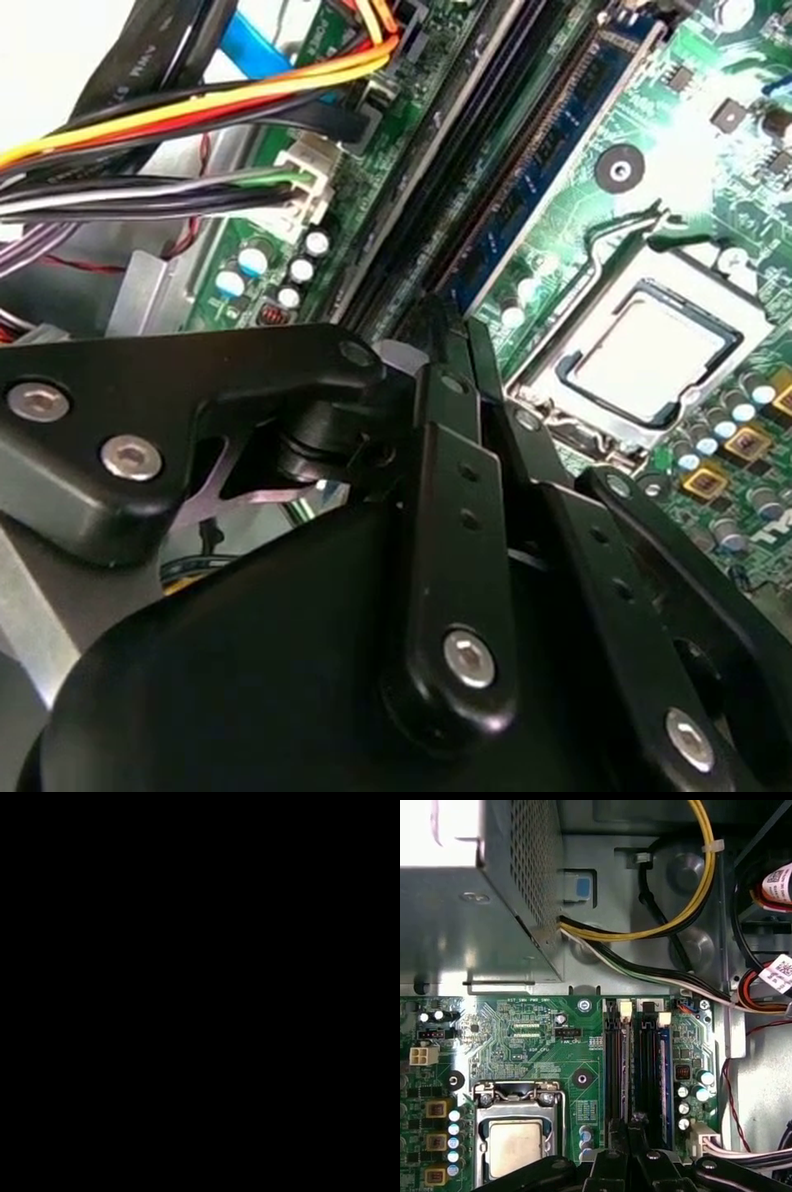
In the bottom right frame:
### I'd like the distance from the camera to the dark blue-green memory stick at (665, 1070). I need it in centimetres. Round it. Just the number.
17

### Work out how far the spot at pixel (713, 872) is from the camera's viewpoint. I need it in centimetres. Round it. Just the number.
14

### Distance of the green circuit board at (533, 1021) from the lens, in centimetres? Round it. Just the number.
19

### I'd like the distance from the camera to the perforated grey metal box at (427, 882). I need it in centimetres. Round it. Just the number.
6

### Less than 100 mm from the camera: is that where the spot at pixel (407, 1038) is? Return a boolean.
False

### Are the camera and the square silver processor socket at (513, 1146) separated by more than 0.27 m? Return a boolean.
False

